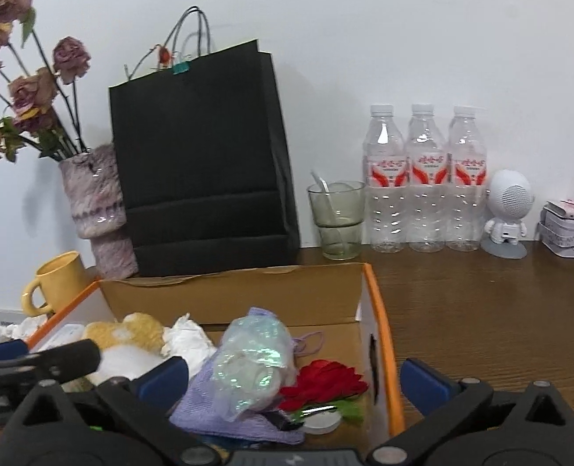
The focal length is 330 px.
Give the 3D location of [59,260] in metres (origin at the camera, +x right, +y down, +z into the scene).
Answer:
(-0.421, 0.034, 0.498)

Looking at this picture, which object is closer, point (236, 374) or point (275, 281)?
point (236, 374)

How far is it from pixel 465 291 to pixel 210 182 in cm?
36.2

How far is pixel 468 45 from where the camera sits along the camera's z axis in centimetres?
39.4

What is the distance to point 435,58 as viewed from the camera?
416mm

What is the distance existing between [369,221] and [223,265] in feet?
0.745

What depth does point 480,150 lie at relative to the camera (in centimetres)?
40.9

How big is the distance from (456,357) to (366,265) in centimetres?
12.6

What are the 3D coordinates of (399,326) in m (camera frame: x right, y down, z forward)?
(0.119, 0.096, 0.318)

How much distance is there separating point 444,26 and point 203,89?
37.5 cm

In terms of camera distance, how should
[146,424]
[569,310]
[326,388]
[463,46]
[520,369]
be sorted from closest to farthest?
[146,424], [326,388], [520,369], [569,310], [463,46]

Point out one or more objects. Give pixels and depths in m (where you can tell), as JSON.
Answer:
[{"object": "white figurine", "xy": [508, 212], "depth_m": 0.414}, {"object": "tin", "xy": [572, 230], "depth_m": 0.380}, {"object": "glass", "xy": [337, 221]}, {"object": "bag", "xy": [251, 361], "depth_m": 0.209}, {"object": "cloth", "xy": [207, 401], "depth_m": 0.209}, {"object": "red flower", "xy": [326, 383], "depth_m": 0.196}]

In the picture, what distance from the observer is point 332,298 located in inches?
12.90

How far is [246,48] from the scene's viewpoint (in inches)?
14.16

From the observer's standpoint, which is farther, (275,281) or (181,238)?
(181,238)

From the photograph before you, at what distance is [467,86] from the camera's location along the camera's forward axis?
42.0 cm

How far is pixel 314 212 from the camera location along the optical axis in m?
0.482

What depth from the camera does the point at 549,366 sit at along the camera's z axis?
214 millimetres
